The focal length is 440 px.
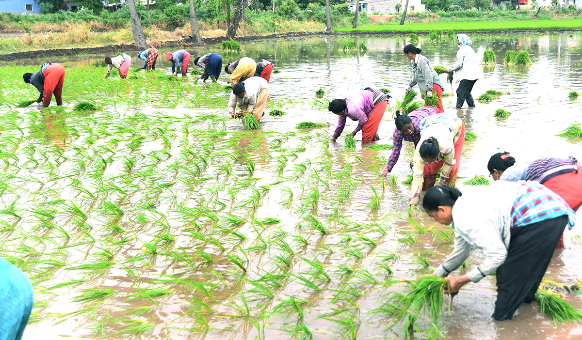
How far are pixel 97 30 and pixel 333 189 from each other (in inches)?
1226

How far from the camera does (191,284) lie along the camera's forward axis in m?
2.97

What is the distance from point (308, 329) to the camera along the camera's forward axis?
8.29ft

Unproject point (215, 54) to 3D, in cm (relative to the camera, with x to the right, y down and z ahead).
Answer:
(-193, -297, 1139)

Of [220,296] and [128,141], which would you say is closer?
[220,296]

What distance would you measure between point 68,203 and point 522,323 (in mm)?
4021

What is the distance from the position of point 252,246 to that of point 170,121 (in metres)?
4.19

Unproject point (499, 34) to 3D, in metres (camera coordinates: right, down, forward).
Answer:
(13.51, -8.79, 28.81)

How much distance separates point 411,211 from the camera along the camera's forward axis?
3775mm

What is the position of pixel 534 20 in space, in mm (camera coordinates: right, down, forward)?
(22767, -14005, 41594)

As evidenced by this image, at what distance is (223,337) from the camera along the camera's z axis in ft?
8.27

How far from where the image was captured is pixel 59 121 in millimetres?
7551

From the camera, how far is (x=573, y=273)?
2953 mm

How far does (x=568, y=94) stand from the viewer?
8539 millimetres

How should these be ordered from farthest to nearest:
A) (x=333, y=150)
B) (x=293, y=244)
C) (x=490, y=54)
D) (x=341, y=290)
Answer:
(x=490, y=54) > (x=333, y=150) > (x=293, y=244) > (x=341, y=290)

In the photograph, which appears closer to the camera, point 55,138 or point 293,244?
point 293,244

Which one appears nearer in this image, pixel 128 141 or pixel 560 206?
pixel 560 206

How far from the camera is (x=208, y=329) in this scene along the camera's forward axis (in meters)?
2.59

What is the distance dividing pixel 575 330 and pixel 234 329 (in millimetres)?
1884

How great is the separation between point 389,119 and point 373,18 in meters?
49.1

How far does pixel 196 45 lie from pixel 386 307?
2610cm

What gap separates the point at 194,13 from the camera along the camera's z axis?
25.4m

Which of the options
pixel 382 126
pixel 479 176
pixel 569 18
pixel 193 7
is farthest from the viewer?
pixel 569 18
